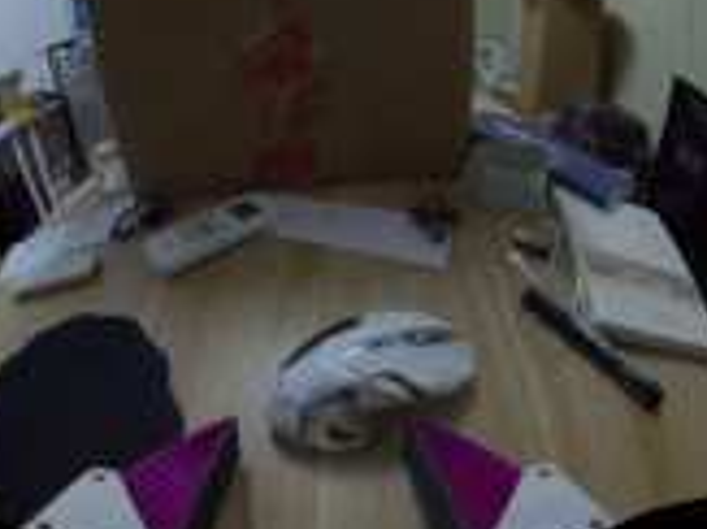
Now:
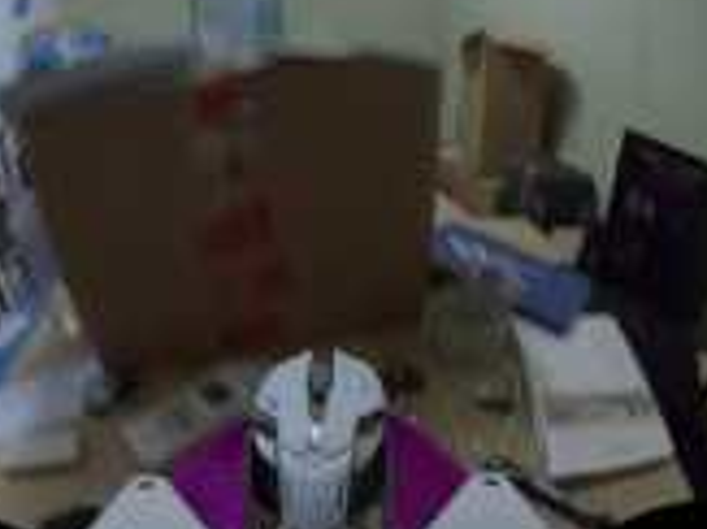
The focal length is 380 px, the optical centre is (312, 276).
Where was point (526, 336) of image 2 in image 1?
[568, 201]
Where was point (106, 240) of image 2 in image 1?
[153, 65]
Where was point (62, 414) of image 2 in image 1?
[87, 242]
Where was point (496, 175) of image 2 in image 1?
[553, 109]
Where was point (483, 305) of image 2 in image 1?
[523, 160]
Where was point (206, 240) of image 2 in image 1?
[248, 62]
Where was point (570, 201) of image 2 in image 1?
[623, 144]
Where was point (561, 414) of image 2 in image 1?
[604, 268]
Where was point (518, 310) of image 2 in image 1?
[559, 179]
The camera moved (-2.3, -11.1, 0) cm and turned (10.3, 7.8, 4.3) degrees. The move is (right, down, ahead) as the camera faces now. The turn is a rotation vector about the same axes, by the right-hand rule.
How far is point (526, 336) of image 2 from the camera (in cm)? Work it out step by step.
Match in image 1: (568, 201)
Lens distortion: too large to triangulate
Depth by eye ≈ 40.6 cm
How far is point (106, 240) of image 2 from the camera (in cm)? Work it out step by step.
Match in image 1: (153, 65)
Lens distortion: too large to triangulate
Depth by eye ≈ 33.1 cm
